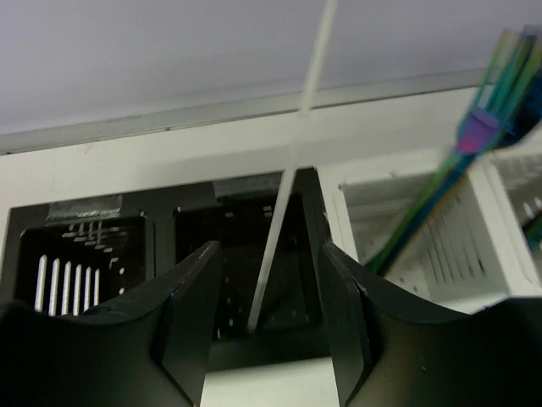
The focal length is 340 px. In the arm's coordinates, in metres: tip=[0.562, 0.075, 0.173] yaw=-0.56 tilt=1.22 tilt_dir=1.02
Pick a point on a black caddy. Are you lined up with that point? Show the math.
Black caddy: pixel (161, 230)
Spot straight below the gripper: (277, 288)
Gap right in the picture ≈ -0.063 m
Gap up in the picture ≈ 0.020 m
Picture right, in the arm's axes = (cos(yaw), sin(yaw)) = (cos(-0.56), sin(-0.56)) = (0.847, -0.531)
Picture up, in the arm's axes = (-sin(yaw), cos(yaw)) = (0.531, 0.847)
Move = gap right * picture right + gap up * picture up = -0.063 * (0.847, -0.531) + 0.020 * (0.531, 0.847) = (-0.043, 0.050) m
New position = tip + move = (0.562, 0.075) + (-0.043, 0.050) = (0.519, 0.125) m
Length of the move = sqrt((-0.043)^2 + 0.050^2) = 0.066 m
Lined up (within 0.02 m)? 0.066 >= 0.02, so no
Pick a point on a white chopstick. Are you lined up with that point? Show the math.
White chopstick: pixel (284, 204)
Spot straight below the gripper: (277, 288)
Gap right in the picture ≈ 0.008 m
Gap up in the picture ≈ 0.034 m
Picture right, in the arm's axes = (cos(yaw), sin(yaw)) = (cos(-0.56), sin(-0.56)) = (0.847, -0.531)
Picture up, in the arm's axes = (-sin(yaw), cos(yaw)) = (0.531, 0.847)
Move = gap right * picture right + gap up * picture up = 0.008 * (0.847, -0.531) + 0.034 * (0.531, 0.847) = (0.025, 0.025) m
New position = tip + move = (0.562, 0.075) + (0.025, 0.025) = (0.587, 0.100) m
Length of the move = sqrt(0.025^2 + 0.025^2) = 0.035 m
Lined up (within 0.02 m)? 0.035 >= 0.02, so no
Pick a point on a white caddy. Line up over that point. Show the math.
White caddy: pixel (500, 246)
Spot straight below the gripper: (277, 288)
Gap right in the picture ≈ 0.124 m
Gap up in the picture ≈ 0.008 m
Picture right, in the arm's axes = (cos(yaw), sin(yaw)) = (cos(-0.56), sin(-0.56)) = (0.847, -0.531)
Picture up, in the arm's axes = (-sin(yaw), cos(yaw)) = (0.531, 0.847)
Move = gap right * picture right + gap up * picture up = 0.124 * (0.847, -0.531) + 0.008 * (0.531, 0.847) = (0.109, -0.059) m
New position = tip + move = (0.562, 0.075) + (0.109, -0.059) = (0.671, 0.016) m
Length of the move = sqrt(0.109^2 + (-0.059)^2) = 0.124 m
Lined up to begin with (within 0.02 m)? 0.124 >= 0.02, so no
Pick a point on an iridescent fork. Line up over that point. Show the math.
Iridescent fork: pixel (475, 135)
Spot straight below the gripper: (277, 288)
Gap right in the picture ≈ 0.111 m
Gap up in the picture ≈ 0.064 m
Picture right, in the arm's axes = (cos(yaw), sin(yaw)) = (cos(-0.56), sin(-0.56)) = (0.847, -0.531)
Picture up, in the arm's axes = (-sin(yaw), cos(yaw)) = (0.531, 0.847)
Move = gap right * picture right + gap up * picture up = 0.111 * (0.847, -0.531) + 0.064 * (0.531, 0.847) = (0.128, -0.005) m
New position = tip + move = (0.562, 0.075) + (0.128, -0.005) = (0.690, 0.070) m
Length of the move = sqrt(0.128^2 + (-0.005)^2) = 0.128 m
Lined up to begin with (within 0.02 m)? 0.128 >= 0.02, so no
